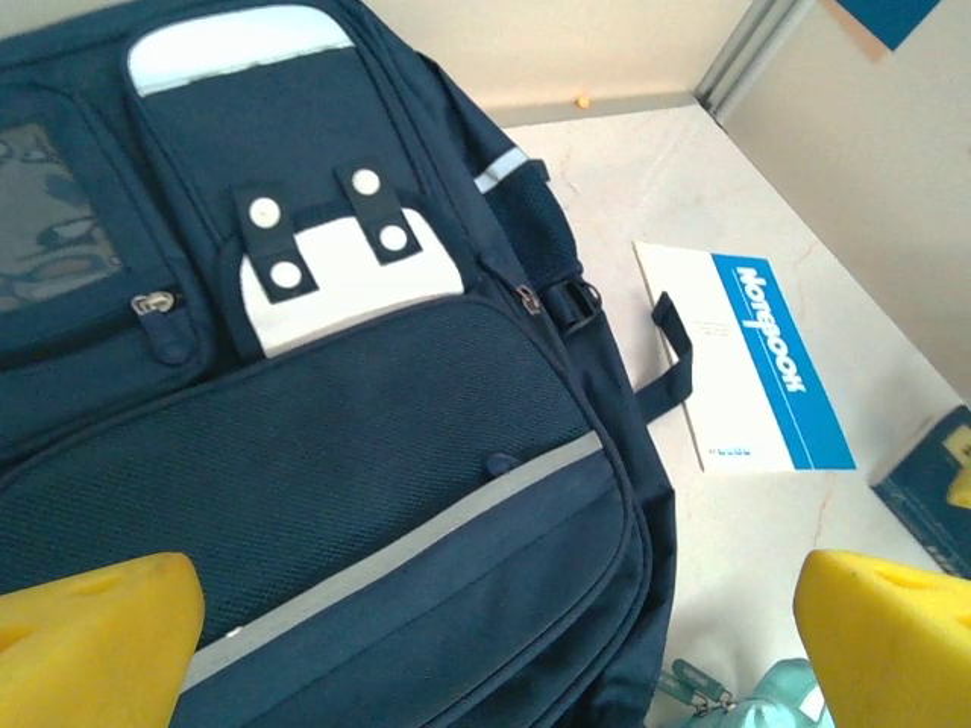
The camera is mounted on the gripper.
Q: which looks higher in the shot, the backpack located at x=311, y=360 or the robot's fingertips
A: the backpack located at x=311, y=360
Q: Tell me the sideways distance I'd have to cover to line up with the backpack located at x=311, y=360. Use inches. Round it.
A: 3 left
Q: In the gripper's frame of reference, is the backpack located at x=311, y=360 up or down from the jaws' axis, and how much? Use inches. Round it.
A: 2 down
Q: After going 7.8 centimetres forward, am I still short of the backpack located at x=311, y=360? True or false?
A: true
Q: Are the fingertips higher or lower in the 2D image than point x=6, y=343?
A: lower
